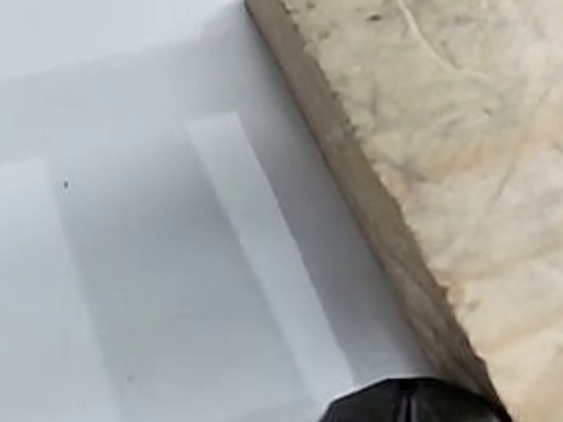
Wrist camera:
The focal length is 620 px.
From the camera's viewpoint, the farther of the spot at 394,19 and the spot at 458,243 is the spot at 394,19.
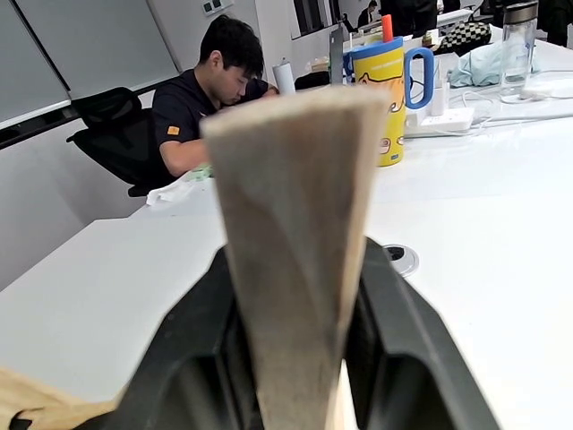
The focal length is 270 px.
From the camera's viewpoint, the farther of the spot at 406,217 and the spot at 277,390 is the spot at 406,217.
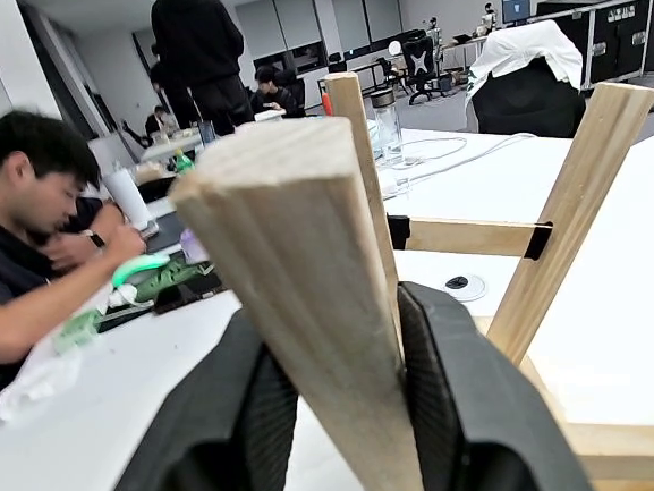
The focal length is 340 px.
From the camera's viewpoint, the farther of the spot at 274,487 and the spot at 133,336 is the spot at 133,336.
